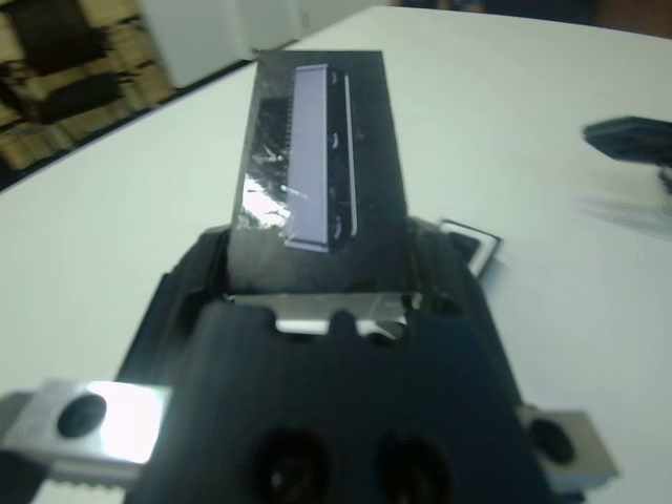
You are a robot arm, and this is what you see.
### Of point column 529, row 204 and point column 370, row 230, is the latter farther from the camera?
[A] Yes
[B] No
B

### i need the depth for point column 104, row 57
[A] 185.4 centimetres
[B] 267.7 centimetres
A

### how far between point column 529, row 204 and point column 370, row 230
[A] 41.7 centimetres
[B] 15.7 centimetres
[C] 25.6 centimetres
C

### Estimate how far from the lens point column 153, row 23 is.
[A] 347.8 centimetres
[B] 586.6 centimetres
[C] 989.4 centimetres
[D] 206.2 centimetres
D

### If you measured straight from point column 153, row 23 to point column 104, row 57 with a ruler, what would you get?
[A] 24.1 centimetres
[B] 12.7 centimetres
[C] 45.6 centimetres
C

